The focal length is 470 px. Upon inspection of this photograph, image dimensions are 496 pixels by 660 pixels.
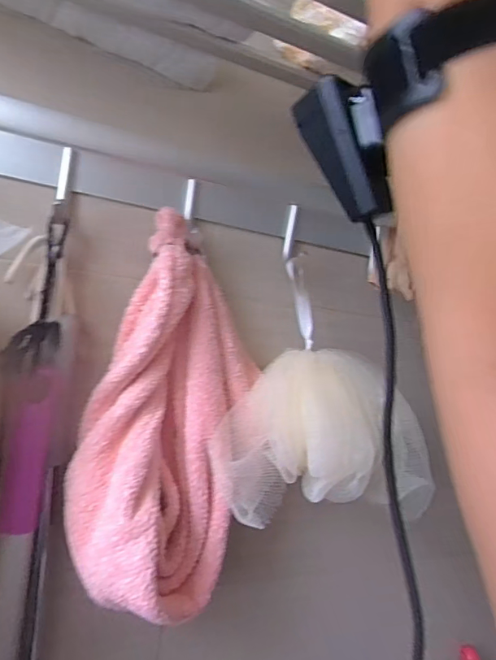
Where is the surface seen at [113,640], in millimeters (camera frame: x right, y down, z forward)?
(-135, 311, 478)

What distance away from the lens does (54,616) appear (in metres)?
0.464

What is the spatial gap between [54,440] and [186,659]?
284 millimetres

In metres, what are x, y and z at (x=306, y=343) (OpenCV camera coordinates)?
(0.056, 0.013, 0.439)

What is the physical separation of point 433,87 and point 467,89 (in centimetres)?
1.1

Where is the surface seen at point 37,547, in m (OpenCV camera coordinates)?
(-0.173, 0.179, 0.390)

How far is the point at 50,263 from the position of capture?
371mm

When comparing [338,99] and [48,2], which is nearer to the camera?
[338,99]

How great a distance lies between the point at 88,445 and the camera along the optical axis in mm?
360

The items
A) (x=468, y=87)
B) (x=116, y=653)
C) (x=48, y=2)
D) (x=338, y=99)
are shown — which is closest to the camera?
(x=468, y=87)

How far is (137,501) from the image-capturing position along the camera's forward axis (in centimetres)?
34.6

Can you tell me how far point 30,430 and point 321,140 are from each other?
0.304 meters

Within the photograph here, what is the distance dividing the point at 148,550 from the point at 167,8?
1.289 ft

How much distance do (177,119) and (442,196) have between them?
0.332 m

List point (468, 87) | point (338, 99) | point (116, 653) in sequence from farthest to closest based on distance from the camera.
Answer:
1. point (116, 653)
2. point (338, 99)
3. point (468, 87)

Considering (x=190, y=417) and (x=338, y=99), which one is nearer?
(x=338, y=99)

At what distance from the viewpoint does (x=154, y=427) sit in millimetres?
377

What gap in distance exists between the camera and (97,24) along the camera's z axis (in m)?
0.363

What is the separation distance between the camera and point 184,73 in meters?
0.406

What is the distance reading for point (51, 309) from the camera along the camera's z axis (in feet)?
1.233

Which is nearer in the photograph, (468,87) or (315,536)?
(468,87)

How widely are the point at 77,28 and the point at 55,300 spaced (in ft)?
0.724

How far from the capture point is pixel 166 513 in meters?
0.377
